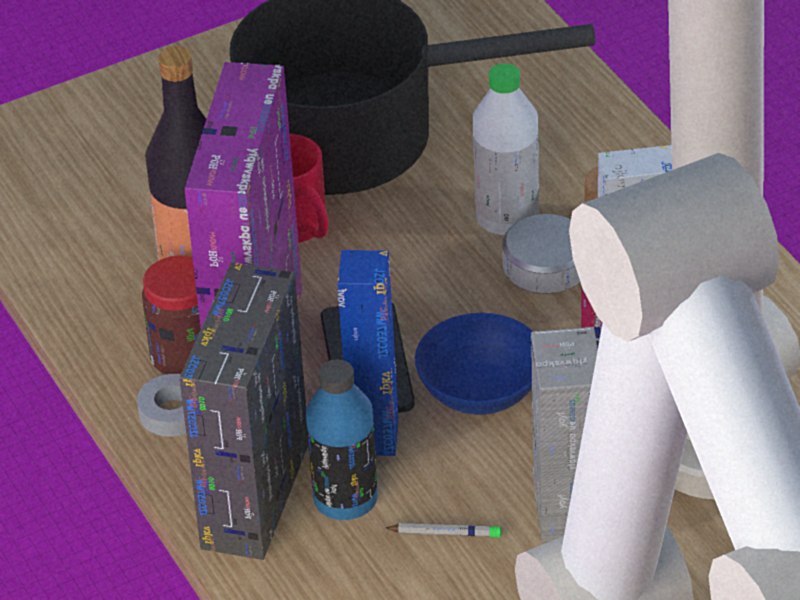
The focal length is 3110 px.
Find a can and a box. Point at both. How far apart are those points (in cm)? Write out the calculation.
Can: pixel (540, 254), depth ≈ 299.2 cm
Box: pixel (245, 410), depth ≈ 263.5 cm
Difference in the image plane ≈ 30.0 cm
Depth difference = 299.2 - 263.5 = 35.7 cm
Total distance = sqrt(difference in the image plane^2 + depth difference^2) = sqrt(30.0^2 + 35.7^2) = 46.6 cm
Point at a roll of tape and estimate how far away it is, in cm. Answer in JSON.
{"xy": [156, 414], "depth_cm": 287.6}
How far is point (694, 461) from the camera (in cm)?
278.3
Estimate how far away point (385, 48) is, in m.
3.217
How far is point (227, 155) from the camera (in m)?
2.740
